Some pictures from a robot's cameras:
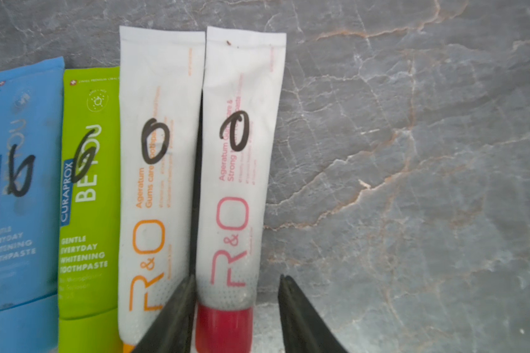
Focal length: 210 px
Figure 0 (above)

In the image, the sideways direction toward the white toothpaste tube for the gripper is left.
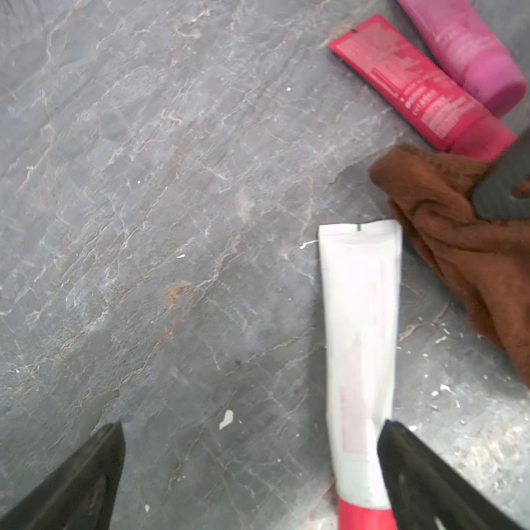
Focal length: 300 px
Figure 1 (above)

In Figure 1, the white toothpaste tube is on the right.
